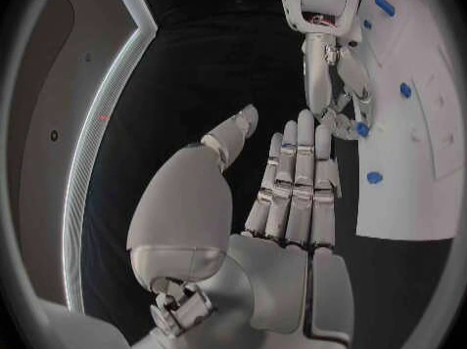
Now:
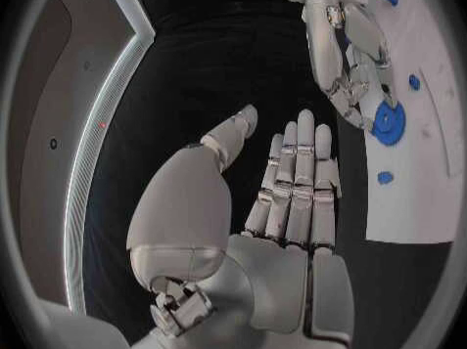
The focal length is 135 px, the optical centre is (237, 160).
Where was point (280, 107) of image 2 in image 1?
[279, 106]
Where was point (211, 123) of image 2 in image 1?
[212, 123]
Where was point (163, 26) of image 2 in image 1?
[166, 21]
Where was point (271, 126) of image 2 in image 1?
[271, 125]
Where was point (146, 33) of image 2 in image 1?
[148, 28]
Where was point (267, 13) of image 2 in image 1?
[269, 12]
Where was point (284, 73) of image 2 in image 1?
[284, 74]
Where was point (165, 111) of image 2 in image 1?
[166, 107]
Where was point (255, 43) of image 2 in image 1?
[256, 42]
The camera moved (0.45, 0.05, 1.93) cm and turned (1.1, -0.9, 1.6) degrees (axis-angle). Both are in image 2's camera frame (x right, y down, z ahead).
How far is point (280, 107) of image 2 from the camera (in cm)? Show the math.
Same point in image 1: (279, 106)
Lens distortion: too large to triangulate
Depth ≈ 61.0 cm
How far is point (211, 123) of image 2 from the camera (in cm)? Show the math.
Same point in image 1: (212, 123)
Lens distortion: too large to triangulate
Depth ≈ 64.9 cm
